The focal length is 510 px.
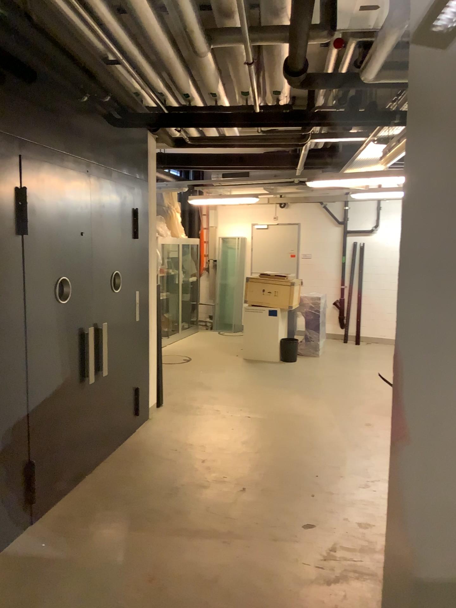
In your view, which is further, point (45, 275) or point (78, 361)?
point (78, 361)

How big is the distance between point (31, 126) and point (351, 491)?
332 cm

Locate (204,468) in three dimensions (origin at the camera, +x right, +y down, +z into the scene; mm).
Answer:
(-190, 1423, 4219)

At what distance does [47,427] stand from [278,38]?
9.48ft

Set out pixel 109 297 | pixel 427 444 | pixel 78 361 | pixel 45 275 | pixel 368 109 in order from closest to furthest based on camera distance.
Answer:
1. pixel 427 444
2. pixel 368 109
3. pixel 45 275
4. pixel 78 361
5. pixel 109 297

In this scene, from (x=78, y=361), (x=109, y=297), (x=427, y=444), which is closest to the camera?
(x=427, y=444)

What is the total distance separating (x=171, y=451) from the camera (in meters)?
4.54

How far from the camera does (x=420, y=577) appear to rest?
0.77 metres

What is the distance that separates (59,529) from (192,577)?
3.06 metres

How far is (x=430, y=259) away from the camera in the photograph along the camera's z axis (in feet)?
2.49

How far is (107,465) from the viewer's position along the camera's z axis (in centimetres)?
424

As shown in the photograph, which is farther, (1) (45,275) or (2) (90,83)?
(1) (45,275)

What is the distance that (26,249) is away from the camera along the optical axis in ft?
8.24

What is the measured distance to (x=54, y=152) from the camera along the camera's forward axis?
7.79 ft

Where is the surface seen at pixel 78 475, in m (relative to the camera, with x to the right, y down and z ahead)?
(-1.17, 1.40, 3.98)

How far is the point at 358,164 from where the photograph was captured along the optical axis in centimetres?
225

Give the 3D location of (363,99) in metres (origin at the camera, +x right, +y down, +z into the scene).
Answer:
(0.61, -0.88, 2.25)

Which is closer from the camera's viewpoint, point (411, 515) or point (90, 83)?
point (411, 515)

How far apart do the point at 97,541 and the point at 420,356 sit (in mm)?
2997

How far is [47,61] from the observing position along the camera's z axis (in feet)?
7.74

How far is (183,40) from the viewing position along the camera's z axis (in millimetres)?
2834

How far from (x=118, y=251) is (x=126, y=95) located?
2456 mm

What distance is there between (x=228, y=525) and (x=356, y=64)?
114 inches
